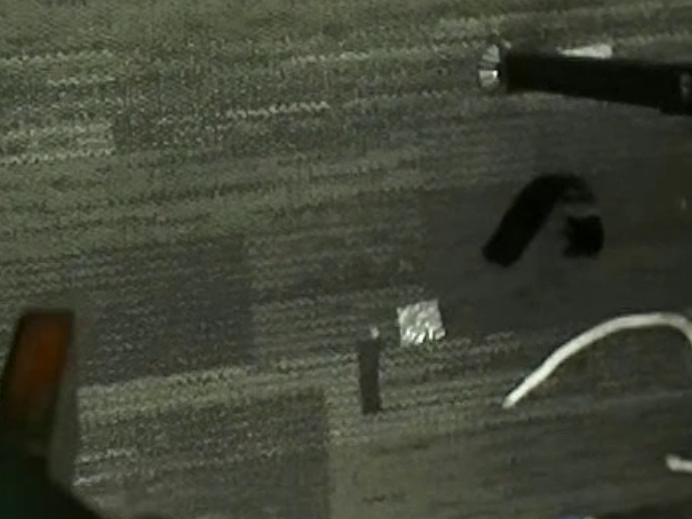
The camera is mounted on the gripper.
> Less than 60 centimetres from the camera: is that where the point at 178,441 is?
no
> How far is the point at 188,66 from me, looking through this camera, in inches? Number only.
49
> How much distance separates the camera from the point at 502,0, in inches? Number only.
53
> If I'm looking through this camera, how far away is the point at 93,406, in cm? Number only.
131
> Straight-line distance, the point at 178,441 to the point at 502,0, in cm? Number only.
62
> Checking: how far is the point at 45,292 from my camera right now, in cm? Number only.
126
